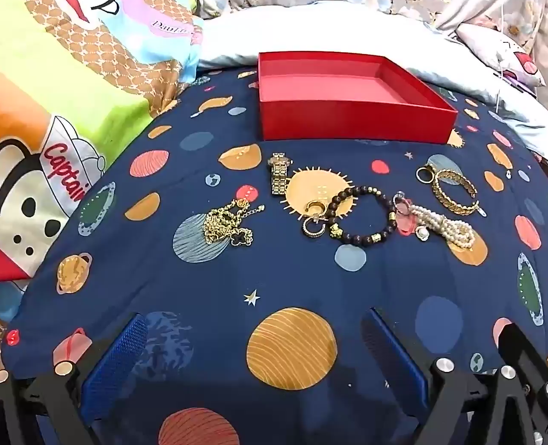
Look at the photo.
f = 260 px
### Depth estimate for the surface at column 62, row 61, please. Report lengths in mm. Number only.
224

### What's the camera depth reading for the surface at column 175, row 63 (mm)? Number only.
391

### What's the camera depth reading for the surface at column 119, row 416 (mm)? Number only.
111

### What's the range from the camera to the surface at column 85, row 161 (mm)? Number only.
244

